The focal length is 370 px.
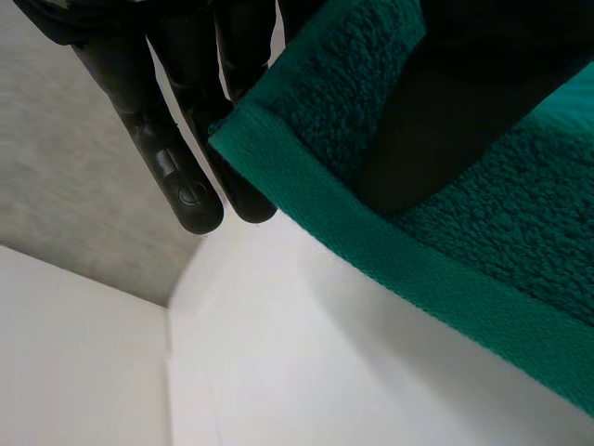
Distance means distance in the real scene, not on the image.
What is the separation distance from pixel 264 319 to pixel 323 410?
0.123 m

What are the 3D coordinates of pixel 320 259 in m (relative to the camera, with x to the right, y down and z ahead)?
(0.019, 0.029, 0.311)

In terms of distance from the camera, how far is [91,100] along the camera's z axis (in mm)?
526

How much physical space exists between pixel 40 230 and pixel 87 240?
0.065 metres

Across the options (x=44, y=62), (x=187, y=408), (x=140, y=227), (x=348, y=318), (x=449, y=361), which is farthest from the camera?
(x=140, y=227)

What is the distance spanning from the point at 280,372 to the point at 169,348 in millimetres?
303

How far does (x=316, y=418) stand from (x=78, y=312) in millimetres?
403

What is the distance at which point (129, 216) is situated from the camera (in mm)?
592

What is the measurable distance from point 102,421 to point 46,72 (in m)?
0.455

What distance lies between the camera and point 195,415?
0.357 metres

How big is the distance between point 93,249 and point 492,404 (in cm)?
60.0

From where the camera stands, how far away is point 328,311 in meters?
0.271

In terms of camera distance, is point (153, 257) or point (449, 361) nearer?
point (449, 361)

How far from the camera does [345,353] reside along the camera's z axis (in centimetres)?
23.6

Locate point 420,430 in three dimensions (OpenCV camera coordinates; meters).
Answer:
(0.059, 0.099, 0.174)

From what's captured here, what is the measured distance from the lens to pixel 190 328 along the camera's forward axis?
1.603 feet

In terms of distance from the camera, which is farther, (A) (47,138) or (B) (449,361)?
(A) (47,138)

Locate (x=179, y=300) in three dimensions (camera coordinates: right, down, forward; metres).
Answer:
(-0.195, 0.122, 0.598)

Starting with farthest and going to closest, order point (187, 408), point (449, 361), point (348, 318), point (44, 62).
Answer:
1. point (44, 62)
2. point (187, 408)
3. point (348, 318)
4. point (449, 361)

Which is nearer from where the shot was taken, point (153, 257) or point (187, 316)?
point (187, 316)

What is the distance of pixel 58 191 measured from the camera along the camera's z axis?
0.546 metres

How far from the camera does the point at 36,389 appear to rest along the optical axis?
35.0cm

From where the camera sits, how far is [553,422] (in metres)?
0.136
